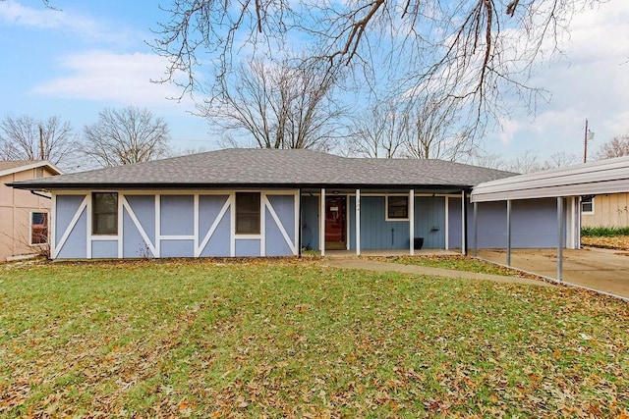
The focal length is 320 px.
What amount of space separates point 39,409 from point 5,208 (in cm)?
1433

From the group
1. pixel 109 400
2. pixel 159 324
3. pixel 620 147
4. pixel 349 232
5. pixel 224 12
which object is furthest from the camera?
pixel 620 147

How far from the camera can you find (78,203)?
32.7ft

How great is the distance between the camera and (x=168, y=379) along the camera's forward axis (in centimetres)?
330

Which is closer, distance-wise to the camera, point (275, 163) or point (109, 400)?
point (109, 400)

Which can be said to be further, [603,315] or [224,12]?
[603,315]

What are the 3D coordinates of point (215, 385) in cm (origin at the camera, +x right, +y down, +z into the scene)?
(-98, 175, 320)

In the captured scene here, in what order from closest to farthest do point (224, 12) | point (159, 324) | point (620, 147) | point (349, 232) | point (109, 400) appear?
point (109, 400)
point (224, 12)
point (159, 324)
point (349, 232)
point (620, 147)

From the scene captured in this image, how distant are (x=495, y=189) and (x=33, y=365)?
33.7 ft

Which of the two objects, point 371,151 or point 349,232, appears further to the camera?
point 371,151

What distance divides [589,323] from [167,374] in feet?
18.6

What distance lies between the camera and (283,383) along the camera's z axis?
323cm

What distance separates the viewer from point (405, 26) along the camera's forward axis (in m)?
4.63

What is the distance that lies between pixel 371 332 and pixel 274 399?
180cm

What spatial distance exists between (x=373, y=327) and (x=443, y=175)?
950 cm

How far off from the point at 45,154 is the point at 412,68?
108ft

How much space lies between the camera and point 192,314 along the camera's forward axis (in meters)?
5.01

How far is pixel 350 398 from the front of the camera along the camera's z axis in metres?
2.98

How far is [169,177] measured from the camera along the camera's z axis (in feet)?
32.9

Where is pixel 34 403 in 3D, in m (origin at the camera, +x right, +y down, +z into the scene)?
(-2.55, 1.77, 2.93)

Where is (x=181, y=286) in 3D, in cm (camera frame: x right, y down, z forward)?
(-272, 156, 656)

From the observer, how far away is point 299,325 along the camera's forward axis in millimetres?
4613

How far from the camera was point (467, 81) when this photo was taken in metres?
5.04
